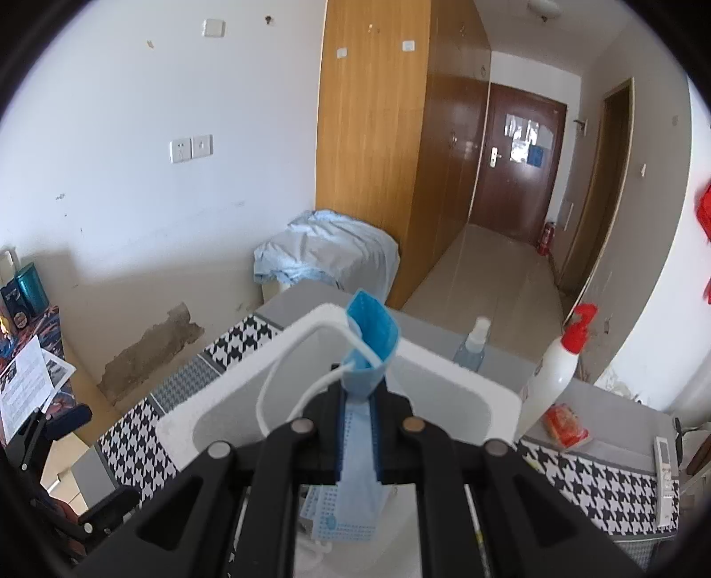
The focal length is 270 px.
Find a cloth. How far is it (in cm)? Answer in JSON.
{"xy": [341, 251], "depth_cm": 119.8}
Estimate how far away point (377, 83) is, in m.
0.985
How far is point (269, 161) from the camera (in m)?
1.112
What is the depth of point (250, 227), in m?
1.187
